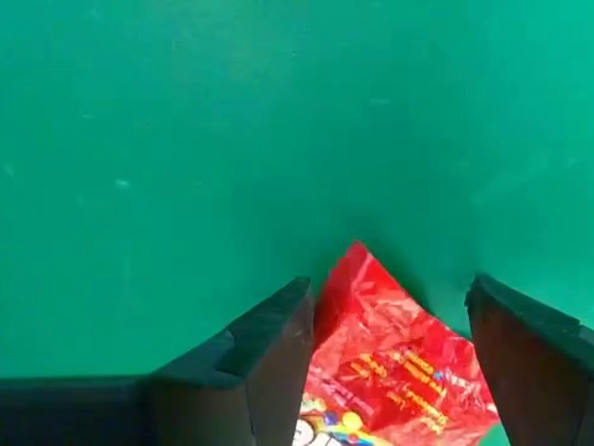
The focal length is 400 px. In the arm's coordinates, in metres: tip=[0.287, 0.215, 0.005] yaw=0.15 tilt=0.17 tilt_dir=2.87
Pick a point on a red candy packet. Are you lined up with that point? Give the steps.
Red candy packet: at (386, 359)
Spot straight below the gripper: (397, 290)
Gap right in the image ≈ -0.002 m
Gap up in the image ≈ -0.017 m
Image right, in the arm's axes = (cos(yaw), sin(yaw)) = (cos(0.15), sin(0.15)) = (0.989, 0.149)
Image up, in the arm's axes = (-sin(yaw), cos(yaw)) = (-0.149, 0.989)
Move = gap right × image right + gap up × image up = -0.002 × (0.989, 0.149) + (-0.017) × (-0.149, 0.989) = (0.001, -0.017) m
Goal = tip + move = (0.287, 0.215) + (0.001, -0.017) = (0.288, 0.198) m
Length of the move = √(0.001² + (-0.017)²) = 0.017 m
Lined up (within 0.02 m)? 0.017 < 0.02, so yes
